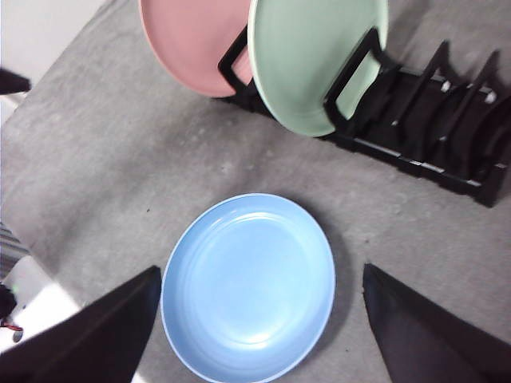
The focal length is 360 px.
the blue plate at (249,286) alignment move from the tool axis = 0.01 m left / 0.16 m down.
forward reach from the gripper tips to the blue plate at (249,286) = 0.22 m.
